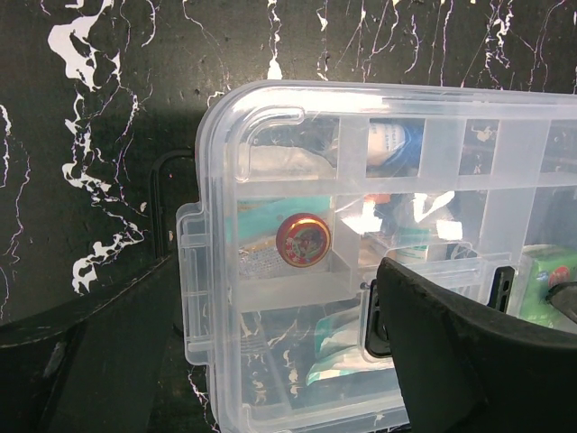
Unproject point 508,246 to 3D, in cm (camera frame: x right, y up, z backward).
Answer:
(11.0, -1.4, -17.1)

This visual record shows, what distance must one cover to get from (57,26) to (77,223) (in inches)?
4.85

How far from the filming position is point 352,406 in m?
0.182

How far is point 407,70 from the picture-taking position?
0.886 ft

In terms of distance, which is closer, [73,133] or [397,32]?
[73,133]

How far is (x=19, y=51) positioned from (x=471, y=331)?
26.8 cm

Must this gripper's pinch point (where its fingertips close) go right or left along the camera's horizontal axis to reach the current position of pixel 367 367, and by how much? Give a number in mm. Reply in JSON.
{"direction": "right", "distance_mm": 44}

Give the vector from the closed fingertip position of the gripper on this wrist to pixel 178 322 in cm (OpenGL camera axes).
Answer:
(-8.1, -6.4, -13.2)

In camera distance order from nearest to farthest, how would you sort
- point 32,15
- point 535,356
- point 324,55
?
point 535,356, point 32,15, point 324,55

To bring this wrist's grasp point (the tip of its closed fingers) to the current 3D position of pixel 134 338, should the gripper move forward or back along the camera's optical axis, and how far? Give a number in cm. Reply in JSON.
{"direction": "back", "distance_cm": 4.7}

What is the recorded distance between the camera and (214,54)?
234mm

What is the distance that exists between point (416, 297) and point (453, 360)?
2.4 centimetres

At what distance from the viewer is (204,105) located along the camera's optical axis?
24.2 cm

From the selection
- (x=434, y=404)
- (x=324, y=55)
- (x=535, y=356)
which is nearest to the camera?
(x=535, y=356)

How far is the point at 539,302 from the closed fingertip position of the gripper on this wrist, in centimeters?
14.8

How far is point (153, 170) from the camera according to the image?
0.246 metres

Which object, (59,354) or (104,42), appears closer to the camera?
(59,354)

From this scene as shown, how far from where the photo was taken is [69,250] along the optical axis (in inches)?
9.70

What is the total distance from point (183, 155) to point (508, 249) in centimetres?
20.4

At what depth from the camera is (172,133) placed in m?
0.242

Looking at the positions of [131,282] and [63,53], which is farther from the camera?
[63,53]

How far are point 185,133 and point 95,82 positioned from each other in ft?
0.205

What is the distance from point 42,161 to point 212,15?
14.5 centimetres

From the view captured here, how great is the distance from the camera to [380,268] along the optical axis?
14.4 centimetres

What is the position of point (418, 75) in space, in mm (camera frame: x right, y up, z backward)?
(106, 112, -273)

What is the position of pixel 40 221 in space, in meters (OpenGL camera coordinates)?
(-0.164, -0.002, -0.236)

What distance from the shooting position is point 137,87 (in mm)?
229
